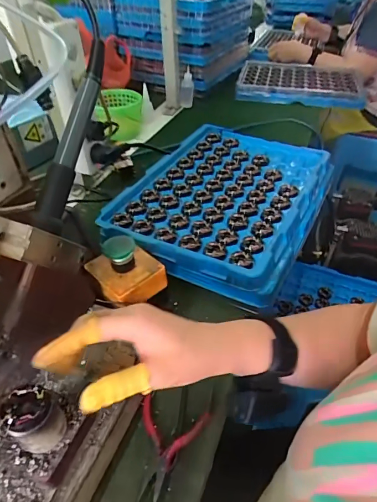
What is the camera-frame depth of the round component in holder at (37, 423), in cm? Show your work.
Edges: (33, 385), (33, 454)
Physical size parallel to the image plane ~ 5.1 cm
Apparent size = 454 - 385 = 69 px
Focal length ~ 360 px
Distance from the camera = focal length * physical size / apparent size = 360 * 5.1 / 69 = 26.6 cm
